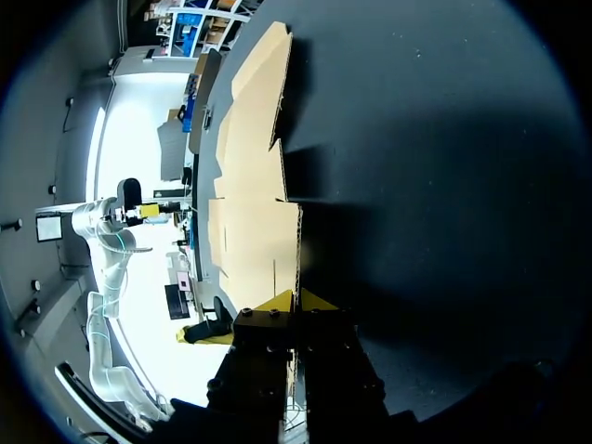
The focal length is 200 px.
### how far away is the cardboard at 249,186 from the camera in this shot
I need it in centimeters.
19.1 centimeters

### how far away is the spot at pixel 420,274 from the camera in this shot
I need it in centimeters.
6.6 centimeters

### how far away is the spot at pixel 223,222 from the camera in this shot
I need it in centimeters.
30.4 centimeters

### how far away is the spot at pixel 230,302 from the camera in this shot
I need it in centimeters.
32.5 centimeters

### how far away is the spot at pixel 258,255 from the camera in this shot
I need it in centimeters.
17.3 centimeters

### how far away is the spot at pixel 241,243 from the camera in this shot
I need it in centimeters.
21.6 centimeters

